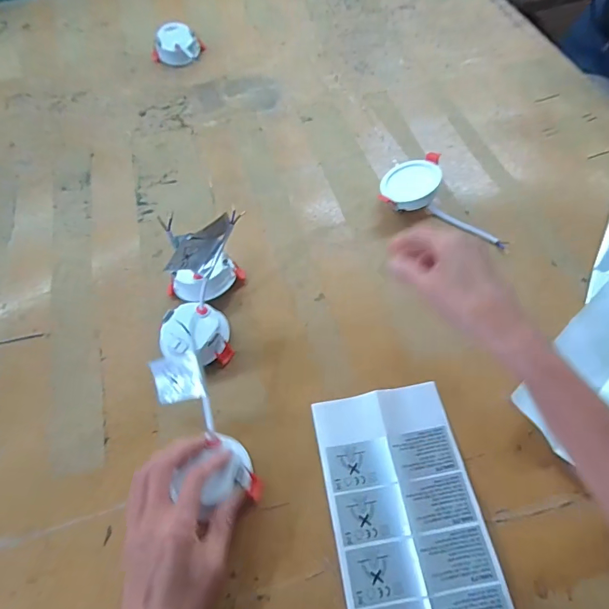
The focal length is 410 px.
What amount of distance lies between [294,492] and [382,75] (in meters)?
0.626

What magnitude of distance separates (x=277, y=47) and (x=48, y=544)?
0.764 meters

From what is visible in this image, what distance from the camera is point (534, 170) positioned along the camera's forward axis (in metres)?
0.544

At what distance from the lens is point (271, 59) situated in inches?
27.26

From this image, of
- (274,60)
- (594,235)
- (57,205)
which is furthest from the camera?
(274,60)

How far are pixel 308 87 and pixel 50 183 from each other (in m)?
0.409

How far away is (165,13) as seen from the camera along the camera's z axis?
0.756 m

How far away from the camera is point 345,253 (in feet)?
1.636

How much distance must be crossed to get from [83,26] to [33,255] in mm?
531

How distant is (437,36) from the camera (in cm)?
70.4

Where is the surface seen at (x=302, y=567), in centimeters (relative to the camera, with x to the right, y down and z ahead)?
(-0.2, 22.1, 34.3)

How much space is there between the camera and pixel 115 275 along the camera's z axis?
492mm

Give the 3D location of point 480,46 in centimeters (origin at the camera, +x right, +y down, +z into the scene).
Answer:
(29.3, -42.9, 68.0)

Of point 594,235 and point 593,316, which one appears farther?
point 594,235

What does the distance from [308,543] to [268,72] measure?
673 millimetres

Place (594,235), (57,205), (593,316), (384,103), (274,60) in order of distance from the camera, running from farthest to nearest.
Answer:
(274,60) → (384,103) → (57,205) → (594,235) → (593,316)

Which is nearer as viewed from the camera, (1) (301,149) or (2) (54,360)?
(2) (54,360)

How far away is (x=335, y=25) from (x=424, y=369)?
2.138 ft

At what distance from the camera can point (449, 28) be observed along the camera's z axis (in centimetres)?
71.1

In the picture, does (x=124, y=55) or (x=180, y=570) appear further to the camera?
(x=124, y=55)

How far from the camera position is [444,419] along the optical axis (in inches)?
15.48

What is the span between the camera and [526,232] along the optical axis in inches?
19.53

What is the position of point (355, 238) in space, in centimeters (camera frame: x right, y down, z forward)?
(6.4, -8.2, 50.9)
